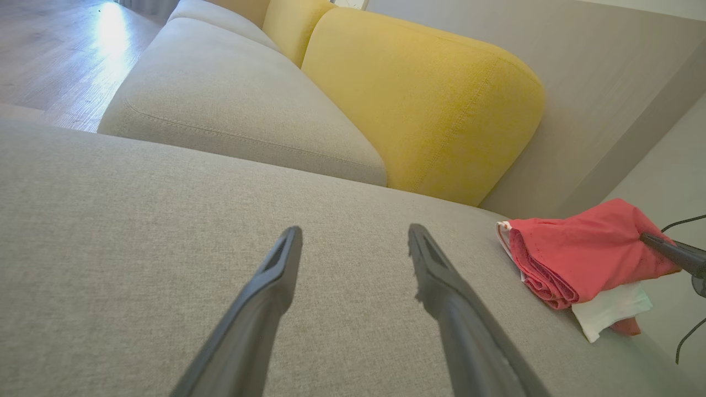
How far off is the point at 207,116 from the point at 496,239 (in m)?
0.522

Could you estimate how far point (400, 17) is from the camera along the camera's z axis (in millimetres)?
1290

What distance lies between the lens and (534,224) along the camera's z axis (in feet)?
1.204

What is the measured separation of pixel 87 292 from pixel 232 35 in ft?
4.206

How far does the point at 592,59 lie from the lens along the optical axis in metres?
0.634

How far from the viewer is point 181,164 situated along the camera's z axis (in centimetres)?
26.7

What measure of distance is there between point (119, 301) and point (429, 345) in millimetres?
197

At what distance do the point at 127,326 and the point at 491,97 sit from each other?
68.1cm

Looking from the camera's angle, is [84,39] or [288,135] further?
[84,39]

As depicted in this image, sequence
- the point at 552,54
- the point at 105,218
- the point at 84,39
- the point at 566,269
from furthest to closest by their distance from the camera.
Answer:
the point at 84,39, the point at 552,54, the point at 566,269, the point at 105,218

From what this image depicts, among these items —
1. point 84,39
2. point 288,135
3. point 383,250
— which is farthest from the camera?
point 84,39

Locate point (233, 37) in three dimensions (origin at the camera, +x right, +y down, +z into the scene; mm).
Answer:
(-468, -679, 1036)

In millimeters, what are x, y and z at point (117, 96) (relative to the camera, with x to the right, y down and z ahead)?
(-387, -187, 427)

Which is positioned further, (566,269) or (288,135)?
(288,135)

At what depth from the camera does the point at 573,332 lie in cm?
30.5

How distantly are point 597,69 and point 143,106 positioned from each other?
962 millimetres

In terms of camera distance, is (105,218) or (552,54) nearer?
(105,218)

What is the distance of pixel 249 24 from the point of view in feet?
5.849

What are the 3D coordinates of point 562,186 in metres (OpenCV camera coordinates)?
(0.531, -0.062, 0.670)

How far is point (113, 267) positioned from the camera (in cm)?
15.0

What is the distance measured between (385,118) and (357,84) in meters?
0.239

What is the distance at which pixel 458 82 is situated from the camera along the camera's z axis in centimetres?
59.1

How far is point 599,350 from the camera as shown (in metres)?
0.303
